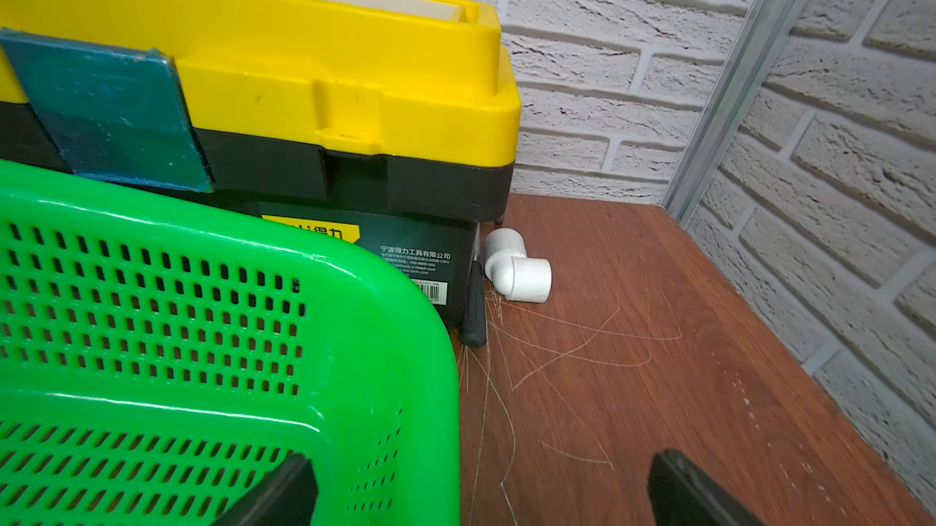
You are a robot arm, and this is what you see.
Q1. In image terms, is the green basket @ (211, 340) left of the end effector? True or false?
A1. true

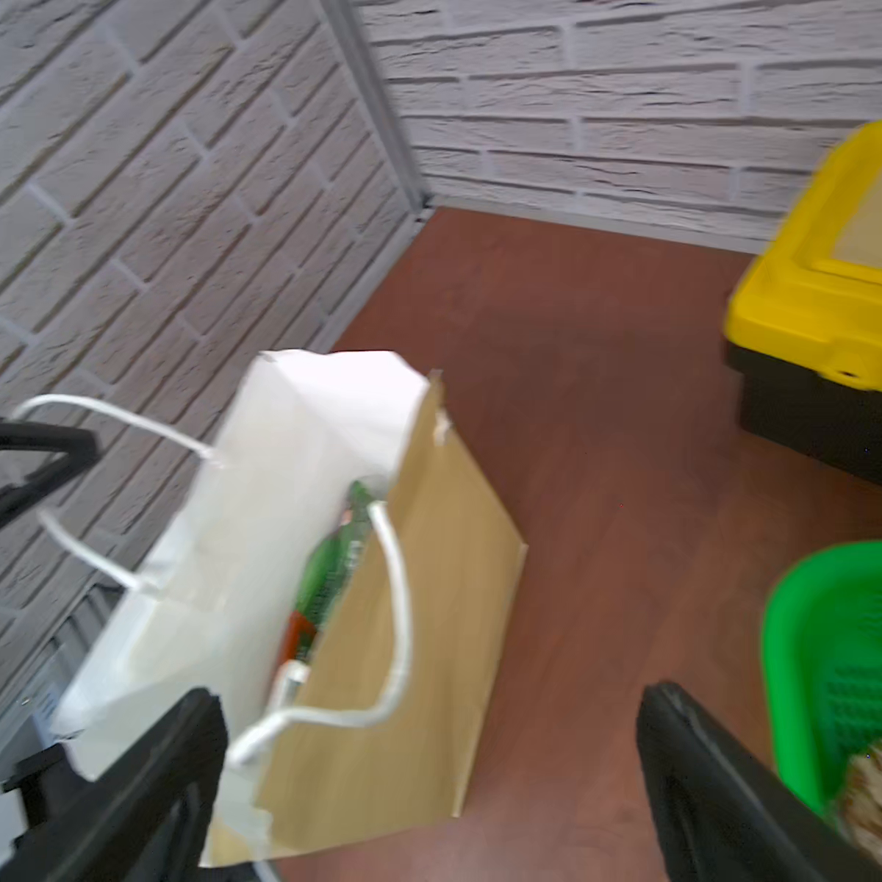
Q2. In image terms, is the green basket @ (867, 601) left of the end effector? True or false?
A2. false

